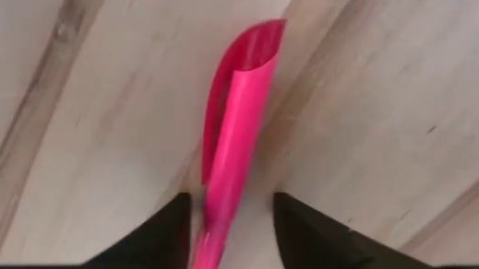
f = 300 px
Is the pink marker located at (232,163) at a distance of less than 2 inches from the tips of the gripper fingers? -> Yep.
